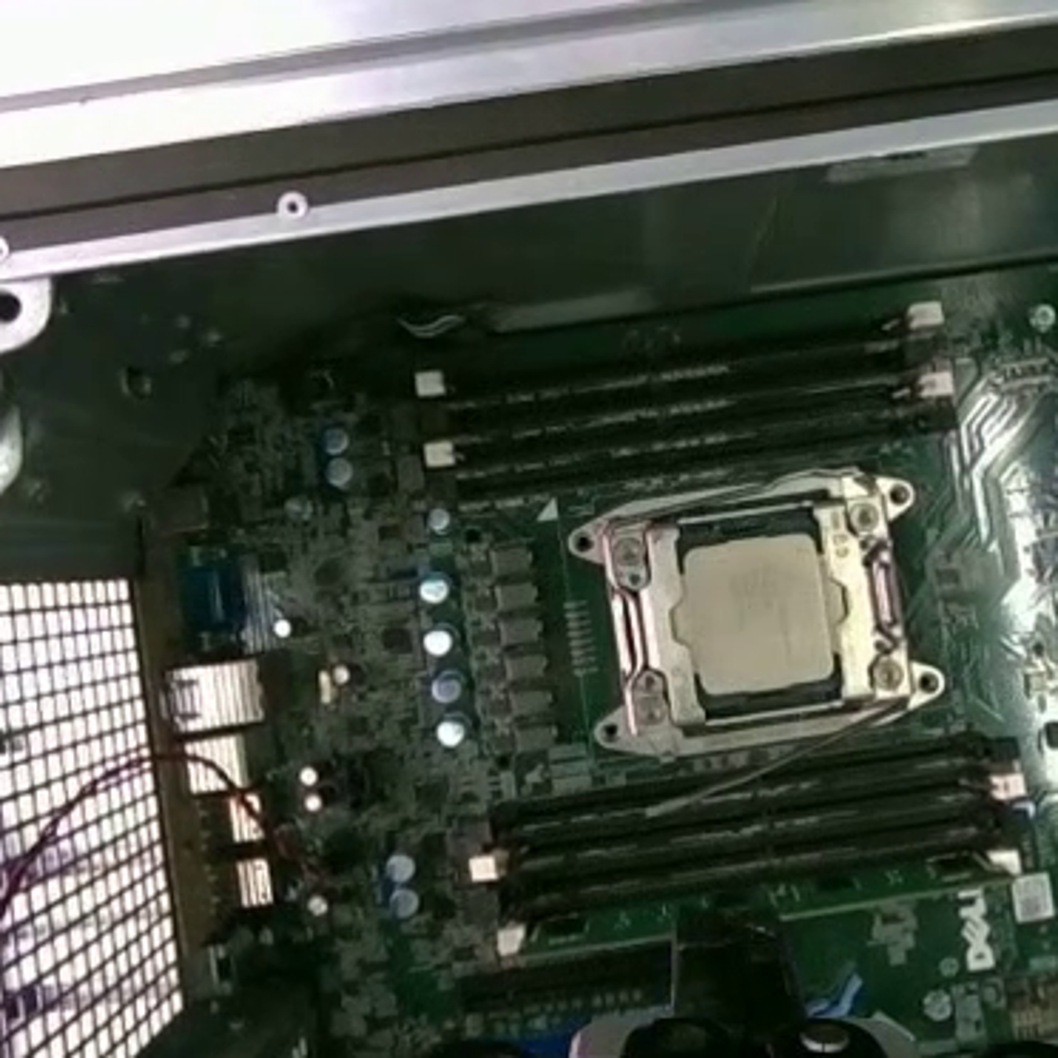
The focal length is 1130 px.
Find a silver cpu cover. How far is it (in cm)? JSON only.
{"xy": [752, 592], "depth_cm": 32.5}
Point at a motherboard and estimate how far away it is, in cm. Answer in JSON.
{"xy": [809, 612], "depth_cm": 32.5}
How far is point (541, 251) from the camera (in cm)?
26.7
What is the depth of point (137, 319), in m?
0.245
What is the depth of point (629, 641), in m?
0.326
